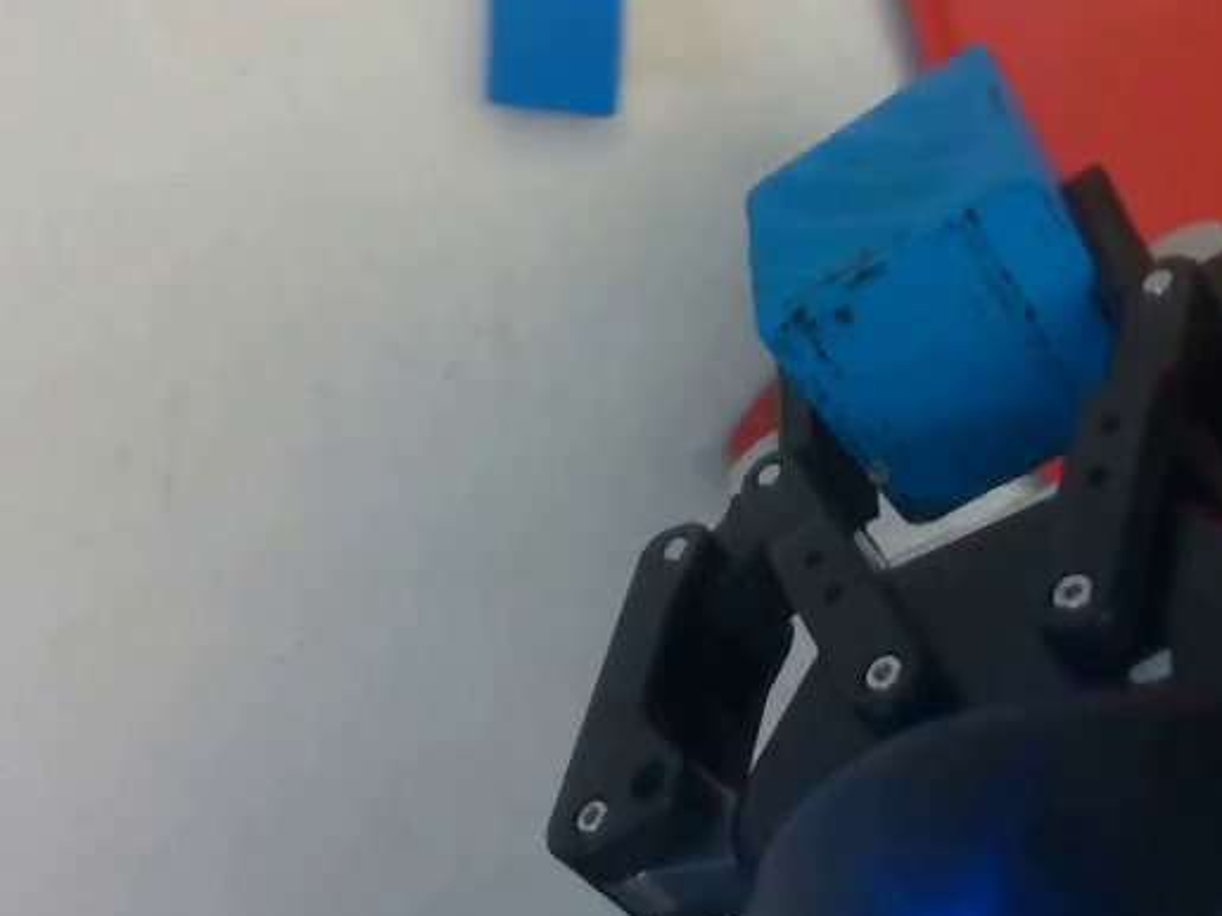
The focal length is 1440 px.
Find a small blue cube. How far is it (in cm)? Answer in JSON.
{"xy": [551, 27], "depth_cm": 30.1}
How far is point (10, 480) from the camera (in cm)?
37.8
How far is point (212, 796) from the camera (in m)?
0.437
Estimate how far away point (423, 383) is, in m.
0.372
